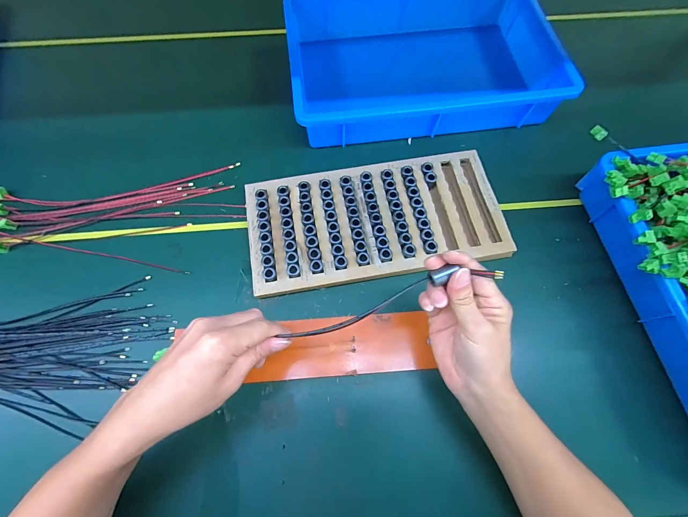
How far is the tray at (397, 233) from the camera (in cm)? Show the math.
Edges: (248, 242), (497, 200)
Actual size ≈ 37.2 cm
Apparent size = √((497 - 248)² + (242 - 200)²) = 253 px
Focal length ≈ 310 px
Distance from the camera = focal length × actual size / apparent size = 310 × 37.2 / 253 = 45.6 cm
